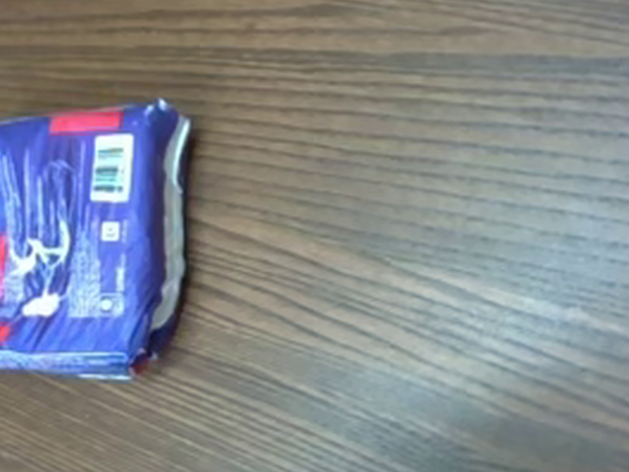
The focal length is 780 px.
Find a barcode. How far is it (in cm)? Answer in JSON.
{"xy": [113, 146], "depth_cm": 36.4}
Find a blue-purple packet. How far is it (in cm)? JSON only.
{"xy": [60, 182], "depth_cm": 36.7}
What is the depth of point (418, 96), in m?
0.377
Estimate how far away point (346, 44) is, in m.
0.394
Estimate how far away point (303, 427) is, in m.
0.372
